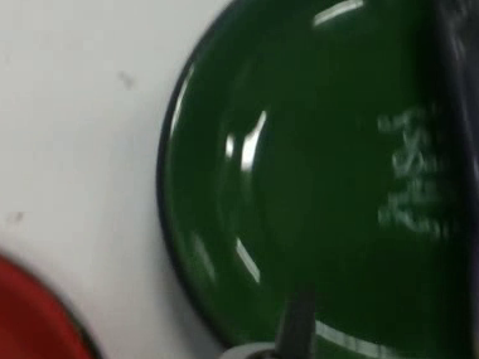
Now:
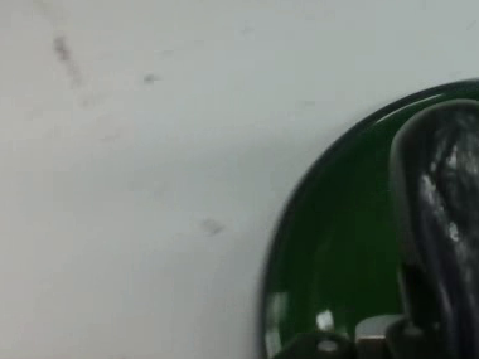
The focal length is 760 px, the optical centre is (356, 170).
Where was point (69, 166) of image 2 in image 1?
out of view
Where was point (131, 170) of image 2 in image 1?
[47, 22]
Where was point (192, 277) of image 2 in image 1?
[102, 130]
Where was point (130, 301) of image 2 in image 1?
[36, 152]
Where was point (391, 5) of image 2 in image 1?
out of view
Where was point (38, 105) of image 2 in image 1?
out of view
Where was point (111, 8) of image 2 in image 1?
out of view
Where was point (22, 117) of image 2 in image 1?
out of view
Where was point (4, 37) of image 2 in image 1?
out of view
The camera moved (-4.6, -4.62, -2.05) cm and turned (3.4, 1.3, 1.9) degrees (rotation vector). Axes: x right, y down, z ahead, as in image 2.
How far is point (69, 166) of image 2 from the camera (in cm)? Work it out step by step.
Match in image 1: out of view, so can't triangulate
Estimated depth ~ 40.7 cm
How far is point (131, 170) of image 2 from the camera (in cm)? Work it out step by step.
Match in image 1: (47, 22)
Lens distortion: small
With the camera's turn undone = (47, 22) rotated by (-3.4, -1.3, -1.9) degrees = (26, 78)
Shift in x = 26 - 131 = -105 px
Pixels from centre = 26 - 356 = -330 px
Depth = (focal length * move right - pixels from centre * move ahead) / shift = (760 * (-4.6) - (-330) * (-2.05)) / (-105) = (-3496 - 676.5) / (-105) = -4172.5 / (-105) = 39.7 cm
